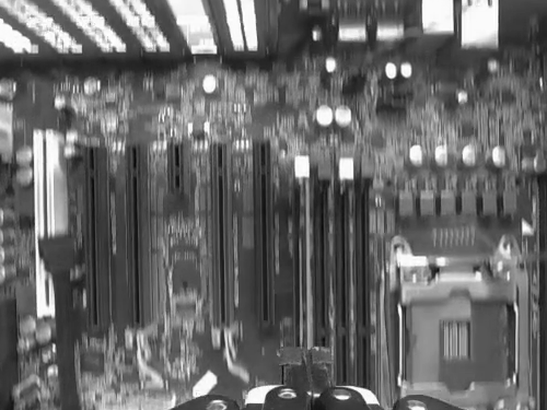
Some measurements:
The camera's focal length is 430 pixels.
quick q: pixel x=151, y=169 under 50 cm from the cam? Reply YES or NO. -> YES
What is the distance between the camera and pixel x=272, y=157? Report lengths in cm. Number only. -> 21.4
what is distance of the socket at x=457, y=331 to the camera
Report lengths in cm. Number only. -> 21.0
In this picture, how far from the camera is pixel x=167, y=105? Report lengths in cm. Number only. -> 21.6
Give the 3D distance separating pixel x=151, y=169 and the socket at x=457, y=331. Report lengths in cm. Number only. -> 17.2
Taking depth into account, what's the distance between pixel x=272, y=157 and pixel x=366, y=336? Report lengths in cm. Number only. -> 10.0
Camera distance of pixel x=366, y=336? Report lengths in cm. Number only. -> 21.0
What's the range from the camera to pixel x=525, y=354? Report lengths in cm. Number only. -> 21.0
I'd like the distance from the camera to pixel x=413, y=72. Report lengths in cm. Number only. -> 21.5
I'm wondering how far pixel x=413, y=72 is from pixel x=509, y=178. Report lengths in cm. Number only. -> 7.2
